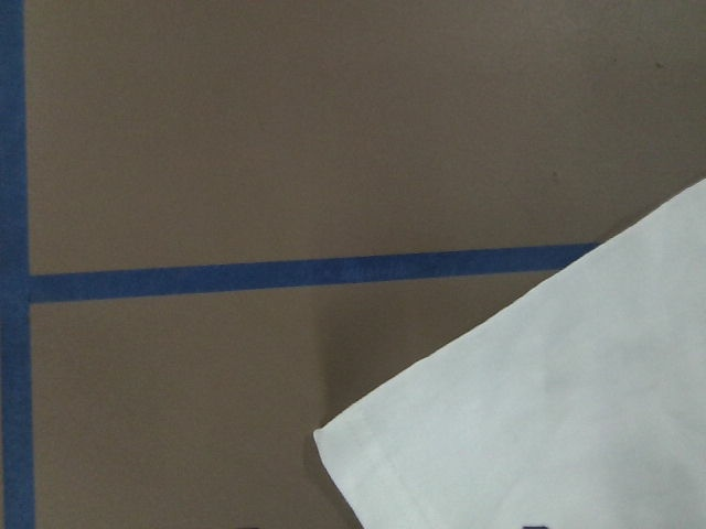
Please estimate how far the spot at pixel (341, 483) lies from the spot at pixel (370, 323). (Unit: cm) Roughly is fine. 6
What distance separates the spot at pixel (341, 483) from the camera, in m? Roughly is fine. 0.19
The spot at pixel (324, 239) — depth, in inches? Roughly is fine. 8
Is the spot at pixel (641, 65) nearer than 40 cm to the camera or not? yes
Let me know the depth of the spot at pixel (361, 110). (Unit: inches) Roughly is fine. 8
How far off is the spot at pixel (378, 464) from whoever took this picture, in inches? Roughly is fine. 8
